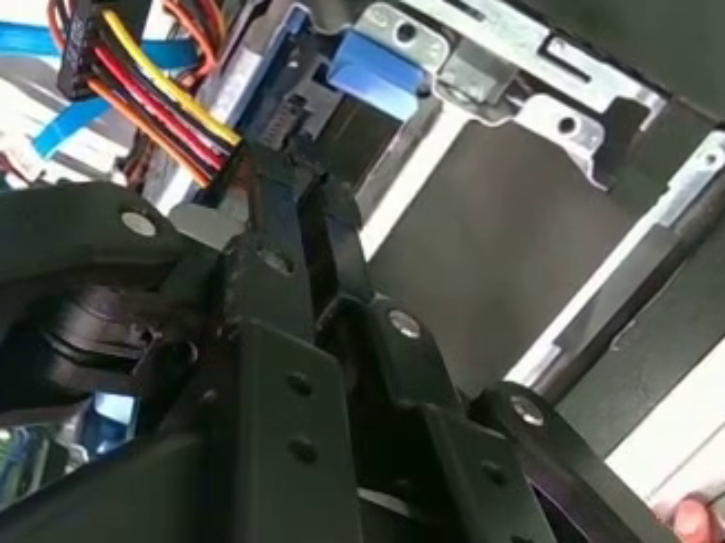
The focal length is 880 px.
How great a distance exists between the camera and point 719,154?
168 mm

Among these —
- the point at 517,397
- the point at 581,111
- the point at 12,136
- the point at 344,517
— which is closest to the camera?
the point at 344,517

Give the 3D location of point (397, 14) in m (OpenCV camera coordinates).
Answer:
(0.006, -0.045, 0.157)

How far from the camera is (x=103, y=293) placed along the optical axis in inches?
4.17

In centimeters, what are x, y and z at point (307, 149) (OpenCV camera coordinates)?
(-1.1, -2.4, 17.4)

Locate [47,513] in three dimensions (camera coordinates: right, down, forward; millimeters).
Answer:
(-27, 21, 72)

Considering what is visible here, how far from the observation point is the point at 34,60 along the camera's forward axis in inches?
12.15

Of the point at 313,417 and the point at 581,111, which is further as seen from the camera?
the point at 581,111

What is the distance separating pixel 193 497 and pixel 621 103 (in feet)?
0.382

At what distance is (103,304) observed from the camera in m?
0.107

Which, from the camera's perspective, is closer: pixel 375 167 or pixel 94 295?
pixel 94 295

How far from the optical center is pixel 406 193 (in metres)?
0.181

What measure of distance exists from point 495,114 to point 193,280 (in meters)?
0.077

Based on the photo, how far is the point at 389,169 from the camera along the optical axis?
0.586 ft

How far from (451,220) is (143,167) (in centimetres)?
10.4

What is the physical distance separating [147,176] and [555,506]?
0.523 feet

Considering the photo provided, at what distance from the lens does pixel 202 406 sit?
95 millimetres

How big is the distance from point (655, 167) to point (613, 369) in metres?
0.042

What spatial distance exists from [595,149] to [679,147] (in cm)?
1.6

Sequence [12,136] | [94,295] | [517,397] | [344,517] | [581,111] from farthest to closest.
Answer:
1. [12,136]
2. [581,111]
3. [517,397]
4. [94,295]
5. [344,517]

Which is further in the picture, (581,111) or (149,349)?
(581,111)

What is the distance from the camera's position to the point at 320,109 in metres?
0.170

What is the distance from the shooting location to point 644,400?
0.187m
